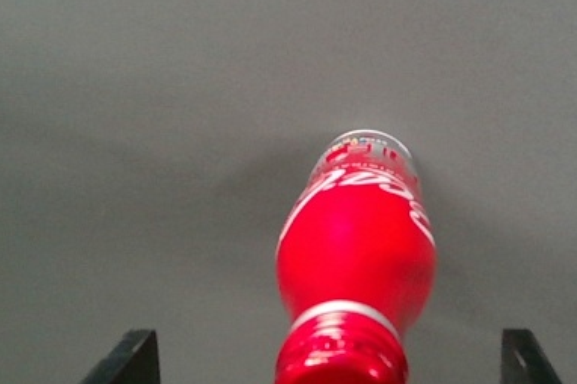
[request] pointing at the coke bottle near (351, 292): required horizontal and vertical move
[reply] 0.7 cm right and 1.2 cm up, then it's aligned.
